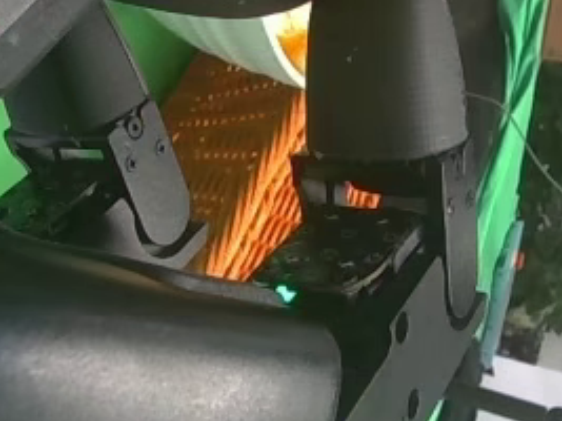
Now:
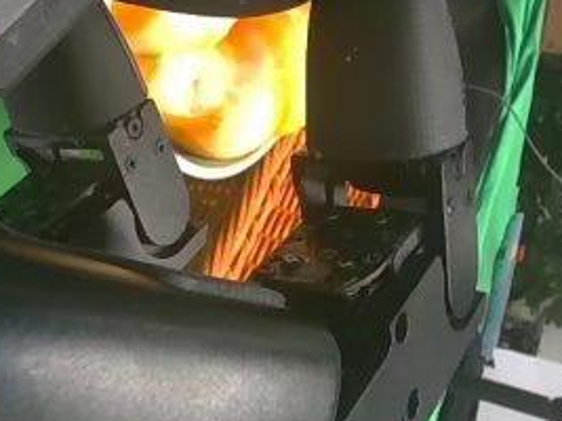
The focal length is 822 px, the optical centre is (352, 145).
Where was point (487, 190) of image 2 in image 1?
[486, 197]
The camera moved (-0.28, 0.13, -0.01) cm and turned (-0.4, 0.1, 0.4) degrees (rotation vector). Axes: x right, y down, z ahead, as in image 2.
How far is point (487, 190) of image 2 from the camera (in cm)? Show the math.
Match in image 1: (486, 197)
Lens distortion: small
With the camera's turn undone = (486, 197) rotated by (0.4, -0.1, -0.4) degrees = (485, 190)
Disparity in x = 485 - 487 = -2 px, too small to triangulate
Depth by eye ≈ 121.8 cm
